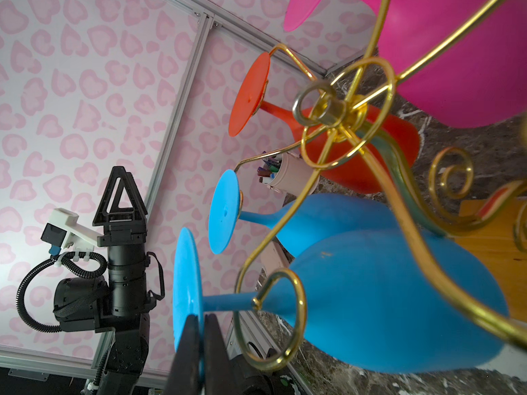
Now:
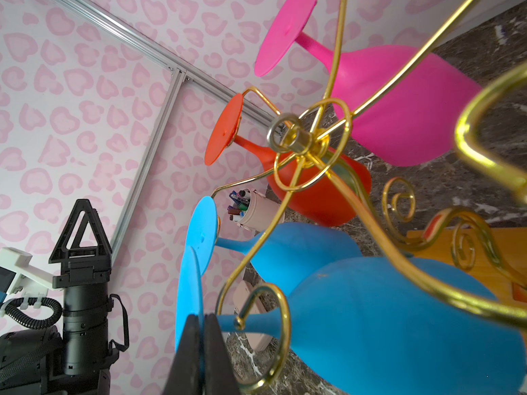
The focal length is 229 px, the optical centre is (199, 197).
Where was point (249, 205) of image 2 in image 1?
[280, 167]
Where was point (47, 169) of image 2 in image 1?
[82, 135]
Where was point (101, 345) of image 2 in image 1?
[141, 295]
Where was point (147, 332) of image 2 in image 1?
hidden
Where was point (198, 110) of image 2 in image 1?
[228, 61]
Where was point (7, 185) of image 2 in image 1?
[49, 151]
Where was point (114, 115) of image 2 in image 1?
[140, 74]
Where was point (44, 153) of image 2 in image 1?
[77, 118]
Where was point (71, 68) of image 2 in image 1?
[94, 25]
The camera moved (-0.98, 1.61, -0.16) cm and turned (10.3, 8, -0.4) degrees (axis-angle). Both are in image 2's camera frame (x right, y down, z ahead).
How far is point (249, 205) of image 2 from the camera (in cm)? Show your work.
Match in image 1: (280, 167)
Lens distortion: small
Without the rotation = (280, 167) rotated by (-10.3, -8, 0.4) degrees = (245, 209)
Shift in x = 245 - 249 = -4 px, too small to triangulate
Depth ≈ 58.5 cm
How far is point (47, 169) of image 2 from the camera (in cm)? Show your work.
Match in image 1: (82, 135)
Lens distortion: small
Without the rotation = (82, 135) rotated by (-10.3, -8, 0.4) degrees = (44, 173)
Shift in y = 173 - 169 = 4 px, too small to triangulate
Depth ≈ 60.8 cm
